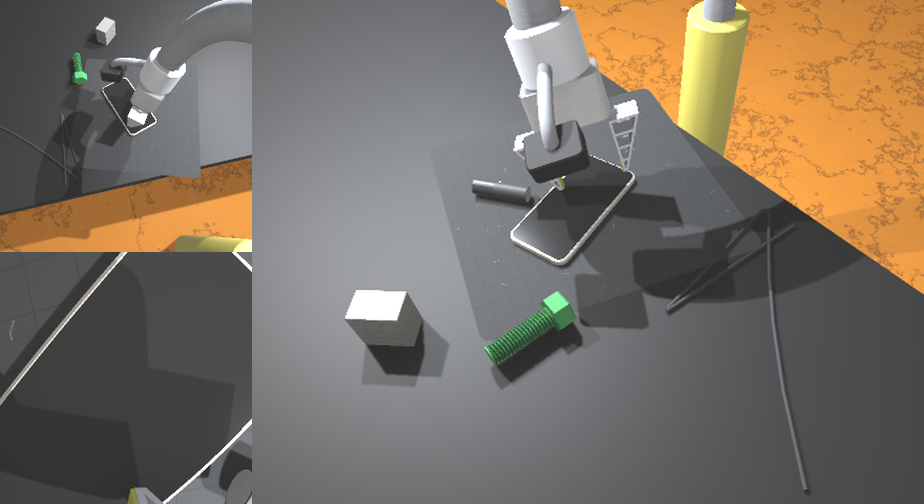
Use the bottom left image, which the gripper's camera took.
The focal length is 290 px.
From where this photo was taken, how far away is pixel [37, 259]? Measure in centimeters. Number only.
9.7
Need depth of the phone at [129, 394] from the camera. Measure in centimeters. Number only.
9.4
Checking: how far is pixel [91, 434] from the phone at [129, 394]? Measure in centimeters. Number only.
1.9
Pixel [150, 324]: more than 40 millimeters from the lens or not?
Yes.
